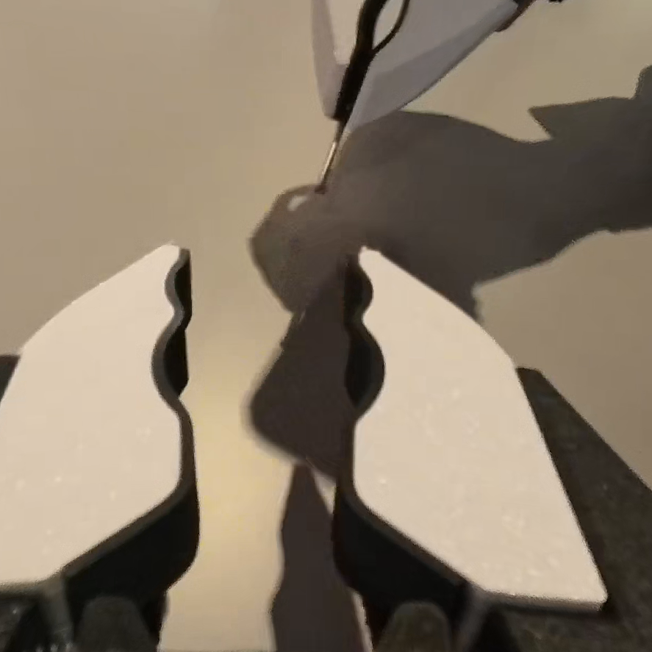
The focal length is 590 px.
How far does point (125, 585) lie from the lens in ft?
0.223

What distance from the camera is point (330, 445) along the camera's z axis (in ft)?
0.681

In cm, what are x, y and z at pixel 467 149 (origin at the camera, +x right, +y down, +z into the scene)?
(6.9, -9.2, 30.6)

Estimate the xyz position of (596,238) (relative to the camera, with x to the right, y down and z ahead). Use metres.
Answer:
(0.124, -0.043, 0.290)

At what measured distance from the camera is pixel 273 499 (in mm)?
193

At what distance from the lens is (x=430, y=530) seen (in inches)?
2.80

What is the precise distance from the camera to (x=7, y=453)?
73 millimetres

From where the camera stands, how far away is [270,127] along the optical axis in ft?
0.936

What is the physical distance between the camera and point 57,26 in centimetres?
29.3

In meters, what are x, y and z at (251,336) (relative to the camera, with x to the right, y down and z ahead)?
(-0.030, 0.003, 0.223)

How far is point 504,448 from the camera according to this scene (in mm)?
83

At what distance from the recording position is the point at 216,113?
282 millimetres
